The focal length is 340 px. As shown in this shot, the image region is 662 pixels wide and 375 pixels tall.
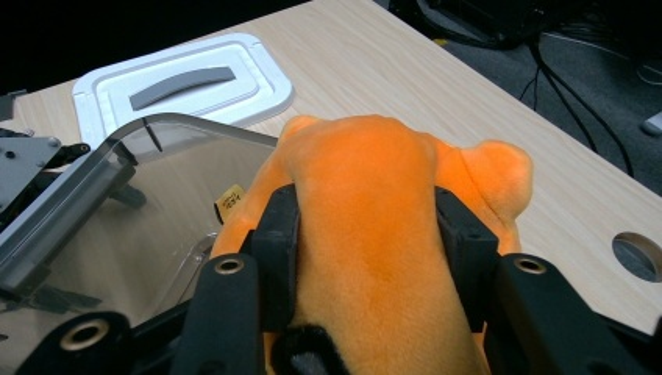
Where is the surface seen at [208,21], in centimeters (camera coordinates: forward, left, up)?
(59.9, 21.6, 29.5)

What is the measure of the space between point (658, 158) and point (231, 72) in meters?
1.540

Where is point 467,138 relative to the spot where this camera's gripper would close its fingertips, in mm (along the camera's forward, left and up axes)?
(281, -150, 63)

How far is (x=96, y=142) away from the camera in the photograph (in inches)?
14.39

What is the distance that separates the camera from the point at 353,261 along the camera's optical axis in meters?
0.075

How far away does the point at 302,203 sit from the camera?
3.45 inches

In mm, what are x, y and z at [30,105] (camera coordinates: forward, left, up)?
(400, 356, 97)

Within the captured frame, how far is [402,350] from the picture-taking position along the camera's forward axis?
0.066 meters

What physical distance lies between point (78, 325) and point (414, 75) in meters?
0.460

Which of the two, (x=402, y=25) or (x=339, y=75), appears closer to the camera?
(x=339, y=75)

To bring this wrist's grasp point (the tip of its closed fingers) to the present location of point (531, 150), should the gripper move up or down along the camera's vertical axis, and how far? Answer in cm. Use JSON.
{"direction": "up", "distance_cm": 4.8}

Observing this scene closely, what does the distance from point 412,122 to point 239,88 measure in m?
0.219

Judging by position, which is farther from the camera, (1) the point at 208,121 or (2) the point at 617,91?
(2) the point at 617,91

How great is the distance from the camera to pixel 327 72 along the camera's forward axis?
1.485ft

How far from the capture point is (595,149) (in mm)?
1251

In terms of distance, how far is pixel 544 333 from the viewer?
0.052 m

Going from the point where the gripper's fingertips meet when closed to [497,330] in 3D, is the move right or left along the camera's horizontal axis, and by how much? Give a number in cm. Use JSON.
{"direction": "right", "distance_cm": 2.5}

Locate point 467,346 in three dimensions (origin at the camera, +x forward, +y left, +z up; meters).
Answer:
(0.069, -0.028, -0.033)

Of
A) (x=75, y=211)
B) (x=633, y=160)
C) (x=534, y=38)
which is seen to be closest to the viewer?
(x=75, y=211)

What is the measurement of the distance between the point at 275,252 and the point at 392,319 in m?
0.028

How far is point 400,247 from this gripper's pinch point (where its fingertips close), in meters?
0.037

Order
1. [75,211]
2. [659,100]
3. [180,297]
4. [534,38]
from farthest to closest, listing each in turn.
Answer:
1. [534,38]
2. [659,100]
3. [180,297]
4. [75,211]

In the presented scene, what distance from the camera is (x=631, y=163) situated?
1.215 meters

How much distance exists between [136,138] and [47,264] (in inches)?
3.45

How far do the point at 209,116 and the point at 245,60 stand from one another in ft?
0.362

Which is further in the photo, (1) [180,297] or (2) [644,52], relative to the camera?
(2) [644,52]

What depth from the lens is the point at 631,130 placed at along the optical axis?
1309mm
